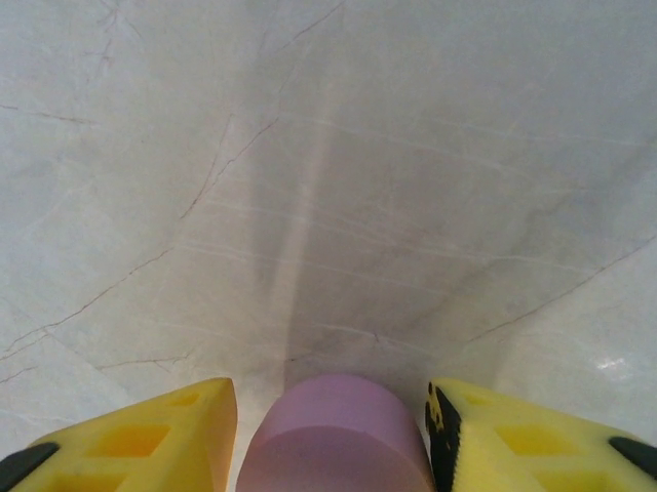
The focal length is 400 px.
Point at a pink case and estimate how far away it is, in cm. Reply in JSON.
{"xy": [338, 440], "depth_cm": 7.5}
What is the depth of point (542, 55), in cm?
7.7
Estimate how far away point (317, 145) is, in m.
0.087
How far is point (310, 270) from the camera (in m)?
0.093
